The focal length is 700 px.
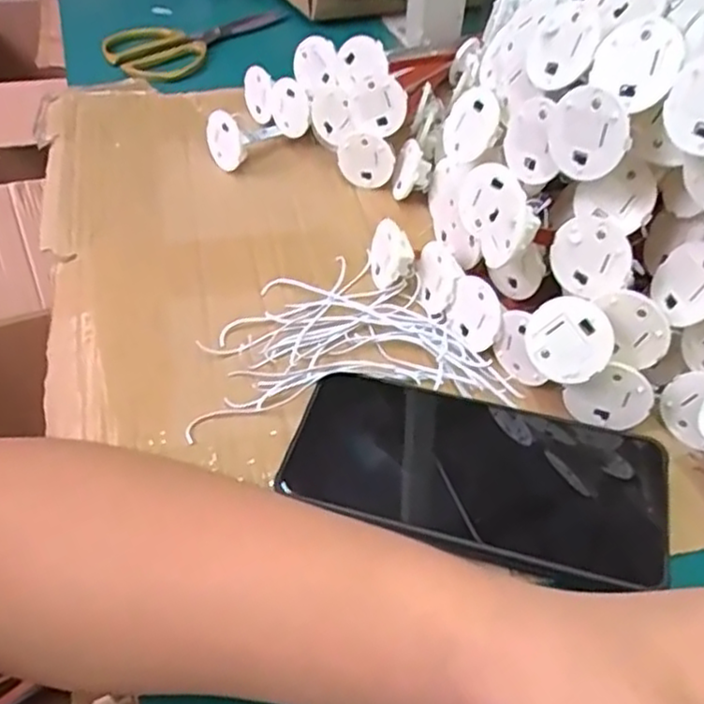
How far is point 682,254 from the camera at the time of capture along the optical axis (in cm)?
32.1

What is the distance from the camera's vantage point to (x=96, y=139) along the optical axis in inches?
19.70

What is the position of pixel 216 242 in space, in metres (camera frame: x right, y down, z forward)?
(-0.085, -0.069, 0.439)

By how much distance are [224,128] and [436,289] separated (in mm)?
199

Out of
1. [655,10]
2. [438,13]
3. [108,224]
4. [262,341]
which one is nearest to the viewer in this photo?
[655,10]

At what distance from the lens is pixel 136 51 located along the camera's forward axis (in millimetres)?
625

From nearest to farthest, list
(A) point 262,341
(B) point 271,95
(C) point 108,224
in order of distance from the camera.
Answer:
(A) point 262,341 → (C) point 108,224 → (B) point 271,95

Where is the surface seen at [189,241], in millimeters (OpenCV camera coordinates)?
(-104, -71, 445)

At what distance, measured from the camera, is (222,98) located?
531mm

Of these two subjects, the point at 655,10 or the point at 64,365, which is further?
the point at 64,365

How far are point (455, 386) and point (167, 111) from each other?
0.331 metres

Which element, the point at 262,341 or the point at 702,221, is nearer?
the point at 702,221

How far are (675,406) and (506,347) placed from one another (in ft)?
0.275

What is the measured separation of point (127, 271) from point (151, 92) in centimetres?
19.0

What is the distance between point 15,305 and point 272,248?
907 millimetres

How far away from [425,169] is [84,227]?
8.71 inches

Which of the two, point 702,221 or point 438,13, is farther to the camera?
point 438,13

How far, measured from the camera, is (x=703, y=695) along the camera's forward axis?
0.136 meters

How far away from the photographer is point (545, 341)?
1.058 ft

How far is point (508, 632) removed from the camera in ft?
0.540

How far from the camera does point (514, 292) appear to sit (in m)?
0.380

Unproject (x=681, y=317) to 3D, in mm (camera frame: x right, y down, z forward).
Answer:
(150, -16, 316)

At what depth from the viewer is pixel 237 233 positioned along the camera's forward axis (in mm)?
441
